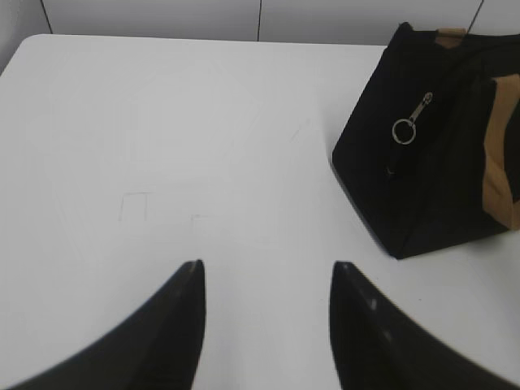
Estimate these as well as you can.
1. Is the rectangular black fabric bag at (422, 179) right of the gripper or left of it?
right
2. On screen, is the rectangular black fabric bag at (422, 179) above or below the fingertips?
above
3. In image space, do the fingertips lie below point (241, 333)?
no
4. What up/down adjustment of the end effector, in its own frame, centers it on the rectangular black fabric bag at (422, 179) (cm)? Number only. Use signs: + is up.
-4.5
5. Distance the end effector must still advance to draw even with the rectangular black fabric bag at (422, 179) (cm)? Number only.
22.5
